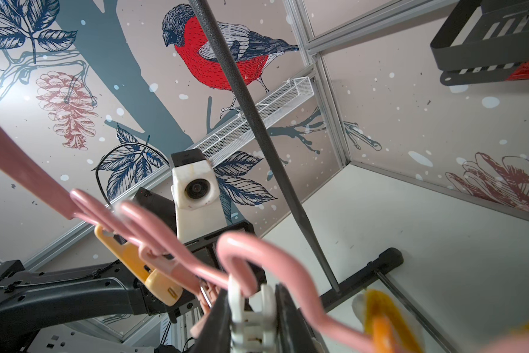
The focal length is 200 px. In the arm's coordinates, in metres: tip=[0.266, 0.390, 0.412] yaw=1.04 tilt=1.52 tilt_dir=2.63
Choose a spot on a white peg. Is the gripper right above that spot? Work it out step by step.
White peg: pixel (251, 322)
Spot straight below the gripper: (253, 291)
Gap right in the image ≈ 0.002 m
Gap up in the image ≈ -0.016 m
Image right, in the arm's axes = (cos(yaw), sin(yaw)) = (cos(1.04), sin(1.04)) = (0.506, 0.862)
Image up, in the arm's axes = (-sin(yaw), cos(yaw)) = (-0.862, 0.506)
Move = gap right × image right + gap up × image up = 0.002 × (0.506, 0.862) + (-0.016) × (-0.862, 0.506) = (0.015, -0.006) m
Target = tip + move = (0.266, 0.390) + (0.015, -0.006) = (0.281, 0.384) m
Distance to move = √(0.015² + (-0.006)²) = 0.016 m
Lined up (within 0.02 m)? 0.016 < 0.02, so yes
